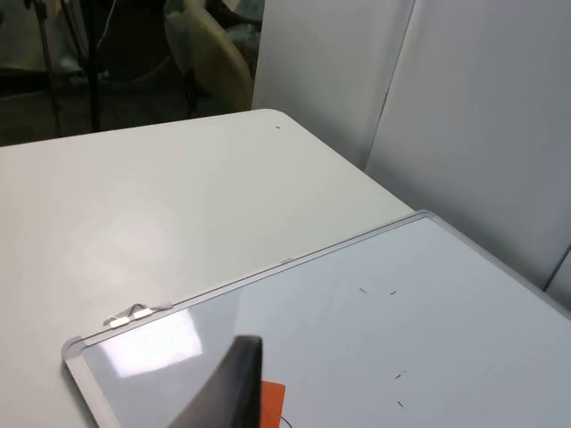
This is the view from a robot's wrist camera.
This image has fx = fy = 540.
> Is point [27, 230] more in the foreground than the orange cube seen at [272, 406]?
nope
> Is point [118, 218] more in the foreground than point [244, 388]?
nope
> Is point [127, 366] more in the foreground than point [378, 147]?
yep
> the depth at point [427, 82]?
Somewhere near 89.1 centimeters.
